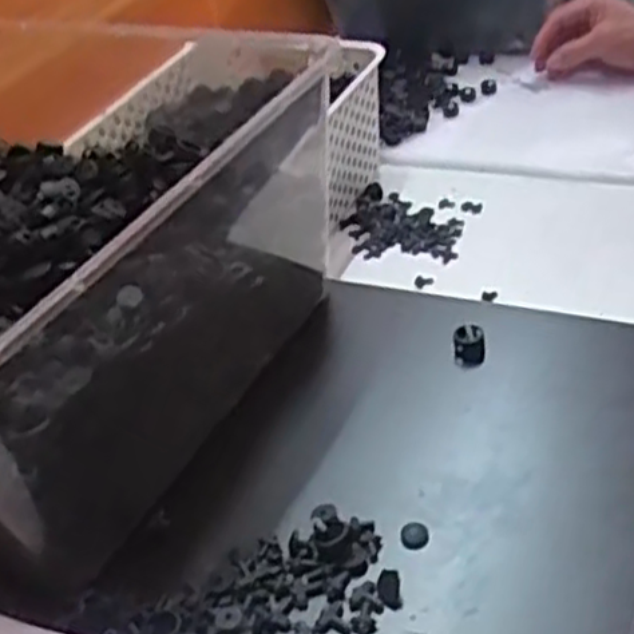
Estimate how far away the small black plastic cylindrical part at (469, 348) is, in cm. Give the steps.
Endpoints: (469, 323), (469, 368)
Actual span ≈ 2.4 cm
Span in the image = 368 - 323 = 45 px
Focal length ≈ 910 px
Depth = focal length · actual span / span in the image = 910 · 2.4 / 45 = 48.5 cm
